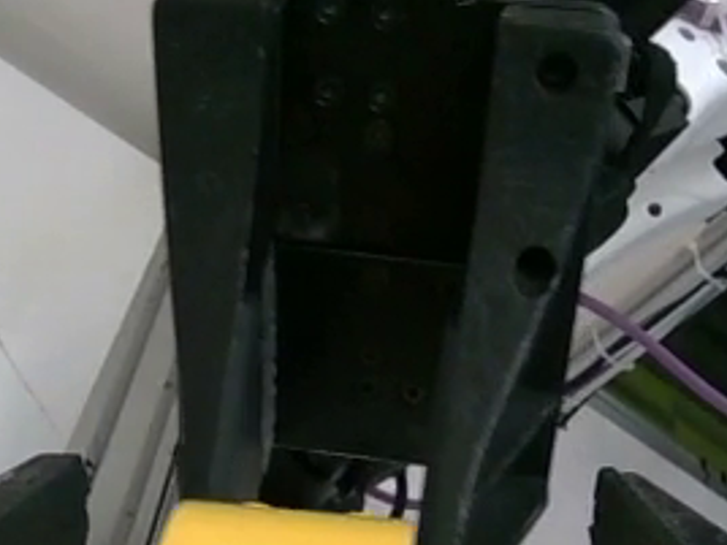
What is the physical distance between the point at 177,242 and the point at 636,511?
101 millimetres

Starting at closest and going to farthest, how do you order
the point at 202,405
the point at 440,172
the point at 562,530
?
the point at 202,405 → the point at 440,172 → the point at 562,530

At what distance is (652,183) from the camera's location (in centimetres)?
50.9

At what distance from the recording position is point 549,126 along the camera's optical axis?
183 mm

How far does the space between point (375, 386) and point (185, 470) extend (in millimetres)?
59

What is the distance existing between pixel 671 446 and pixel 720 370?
9.377ft

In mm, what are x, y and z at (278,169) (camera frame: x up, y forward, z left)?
(19, 206, 16)

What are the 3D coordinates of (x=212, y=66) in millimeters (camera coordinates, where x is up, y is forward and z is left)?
(36, 190, 26)

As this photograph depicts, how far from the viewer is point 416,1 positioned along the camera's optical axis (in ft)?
0.63

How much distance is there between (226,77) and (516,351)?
0.07 meters

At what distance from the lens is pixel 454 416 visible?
178 millimetres

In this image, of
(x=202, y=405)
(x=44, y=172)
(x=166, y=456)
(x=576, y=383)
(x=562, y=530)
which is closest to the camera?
(x=202, y=405)

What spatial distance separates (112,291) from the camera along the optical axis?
674 millimetres

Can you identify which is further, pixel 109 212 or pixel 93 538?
pixel 109 212

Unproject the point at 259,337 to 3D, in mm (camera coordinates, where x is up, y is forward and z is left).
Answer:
(-12, 200, 19)

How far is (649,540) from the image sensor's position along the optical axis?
11.3 cm

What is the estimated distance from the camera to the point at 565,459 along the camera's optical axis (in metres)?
0.87

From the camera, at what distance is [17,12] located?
785 mm

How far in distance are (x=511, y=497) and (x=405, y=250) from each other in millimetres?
55

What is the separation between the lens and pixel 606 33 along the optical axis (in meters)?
0.18

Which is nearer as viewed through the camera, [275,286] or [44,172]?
[275,286]

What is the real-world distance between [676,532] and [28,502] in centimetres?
7.5

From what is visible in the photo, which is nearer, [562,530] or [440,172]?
[440,172]
